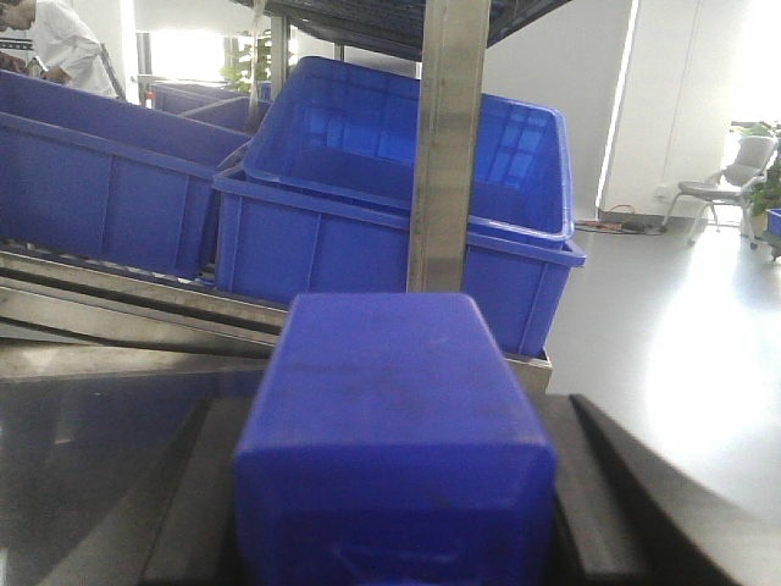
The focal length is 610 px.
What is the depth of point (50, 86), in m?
1.011
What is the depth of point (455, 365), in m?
0.088
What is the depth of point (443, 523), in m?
0.075
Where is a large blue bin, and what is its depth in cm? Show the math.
Position in the image: (394, 463)
Endpoints: (241, 439), (548, 439)
Size in the image = 548 - 241 = 307 px
Physical size ≈ 3.7 cm
Depth = focal length · physical size / size in the image = 610 · 3.7 / 307 = 7.4 cm
